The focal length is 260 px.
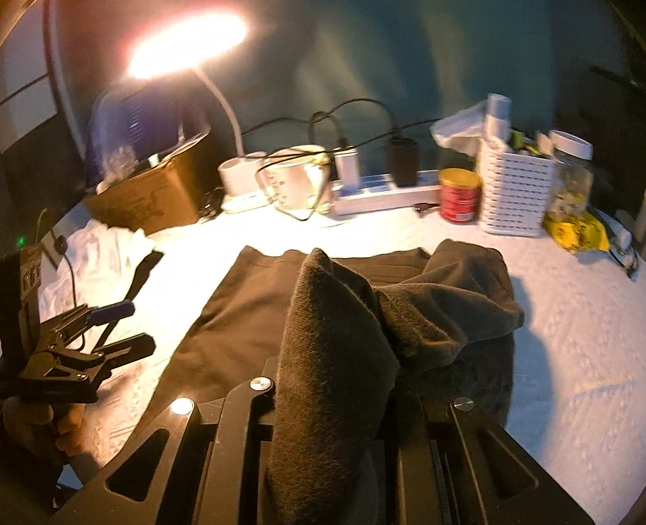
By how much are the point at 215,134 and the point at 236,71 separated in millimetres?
133

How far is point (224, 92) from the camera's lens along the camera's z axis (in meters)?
0.35

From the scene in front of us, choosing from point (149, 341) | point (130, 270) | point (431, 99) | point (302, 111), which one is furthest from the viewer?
point (302, 111)

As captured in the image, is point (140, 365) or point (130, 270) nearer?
point (140, 365)

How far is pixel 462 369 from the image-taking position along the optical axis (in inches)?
5.37

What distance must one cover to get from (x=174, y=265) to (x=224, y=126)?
260mm

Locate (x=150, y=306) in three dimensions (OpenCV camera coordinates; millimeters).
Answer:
(-234, 59, 291)

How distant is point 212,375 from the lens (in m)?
0.20

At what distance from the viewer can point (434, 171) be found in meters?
0.37

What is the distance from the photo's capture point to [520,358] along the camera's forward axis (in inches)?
6.54

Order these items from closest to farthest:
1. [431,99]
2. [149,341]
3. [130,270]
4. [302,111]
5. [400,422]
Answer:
[400,422] → [149,341] → [431,99] → [130,270] → [302,111]

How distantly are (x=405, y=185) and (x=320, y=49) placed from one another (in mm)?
237

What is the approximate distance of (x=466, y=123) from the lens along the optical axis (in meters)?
0.26

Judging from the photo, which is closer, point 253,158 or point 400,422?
point 400,422

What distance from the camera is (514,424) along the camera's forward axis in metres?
0.13

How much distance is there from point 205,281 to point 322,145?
0.28 metres

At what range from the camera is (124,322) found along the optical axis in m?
0.27

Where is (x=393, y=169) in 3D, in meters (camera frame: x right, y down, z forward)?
(0.102, -0.135, 0.349)

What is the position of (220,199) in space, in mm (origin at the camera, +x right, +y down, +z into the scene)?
(-190, -118, 445)

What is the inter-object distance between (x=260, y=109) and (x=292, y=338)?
0.43m

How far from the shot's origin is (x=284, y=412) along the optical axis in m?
0.06

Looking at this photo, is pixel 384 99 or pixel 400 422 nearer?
pixel 400 422

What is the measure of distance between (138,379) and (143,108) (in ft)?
1.47
